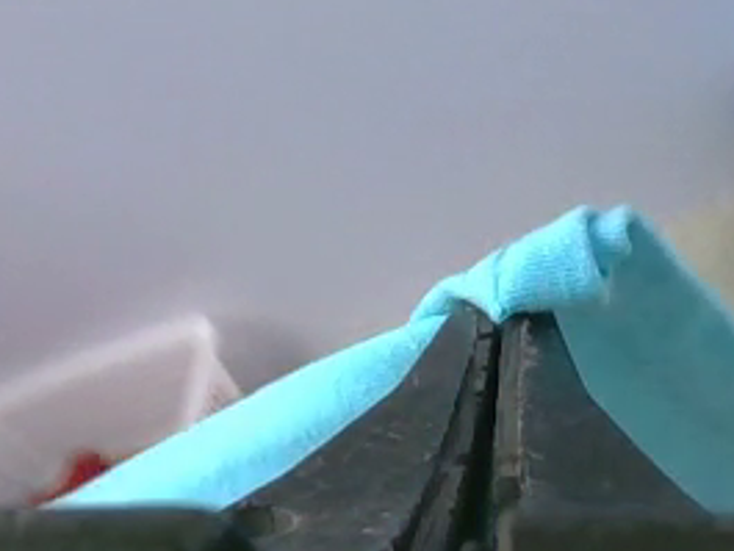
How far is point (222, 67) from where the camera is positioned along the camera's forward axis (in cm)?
76.1

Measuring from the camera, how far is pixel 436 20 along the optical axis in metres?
0.709

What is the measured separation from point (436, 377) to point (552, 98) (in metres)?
0.667

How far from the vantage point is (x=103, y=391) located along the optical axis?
1.057 m

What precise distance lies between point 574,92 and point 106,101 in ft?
1.080

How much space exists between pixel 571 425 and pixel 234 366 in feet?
3.119

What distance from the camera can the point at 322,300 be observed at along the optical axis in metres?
0.950

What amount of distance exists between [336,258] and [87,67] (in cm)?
24.8

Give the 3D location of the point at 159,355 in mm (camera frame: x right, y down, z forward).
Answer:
(-177, 68, 1002)

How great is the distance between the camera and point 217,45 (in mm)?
746

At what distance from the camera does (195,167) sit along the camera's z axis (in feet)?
2.749

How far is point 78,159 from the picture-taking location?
33.23 inches

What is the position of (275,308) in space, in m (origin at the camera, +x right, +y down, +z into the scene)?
(-0.075, 0.027, 0.962)

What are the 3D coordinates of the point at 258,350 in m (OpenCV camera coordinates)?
(-0.093, 0.065, 1.011)

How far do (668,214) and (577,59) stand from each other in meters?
0.171

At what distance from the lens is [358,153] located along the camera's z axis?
2.661 ft

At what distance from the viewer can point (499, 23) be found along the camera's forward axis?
0.706 meters

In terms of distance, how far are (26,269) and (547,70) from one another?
47.2 cm
